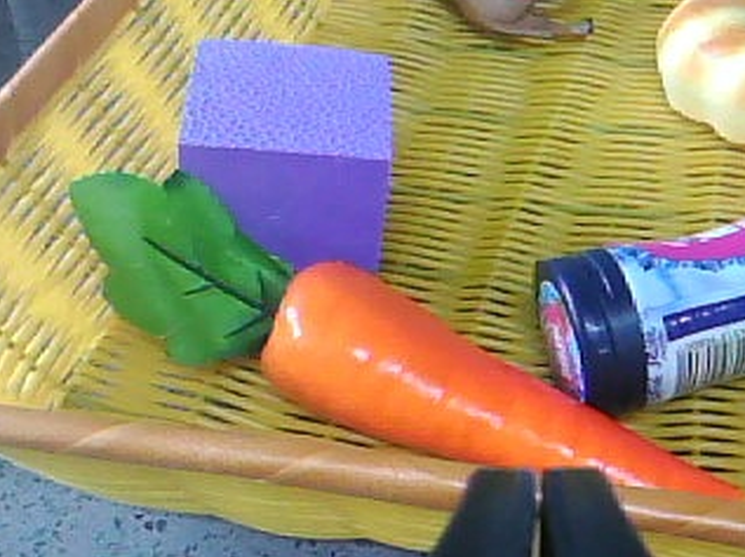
**Would a hand coming straight in from the right edge of the frame pass the small can at <661, 320>'s horizontal position before reaching the carrot at <363, 356>'s?**
Yes

**Filling the blank in 'the carrot at <363, 356> is to the ___ of the small can at <661, 320>', which word makes it false, left or right?**
Right

**Sweeping your gaze down the frame from its upper edge, which would you notice first, the purple cube at <285, 135> or the small can at <661, 320>?**
The purple cube

**When handing tools across in bottom-to-top image order, which of the purple cube at <285, 135> or the carrot at <363, 356> passes over last?**
The purple cube

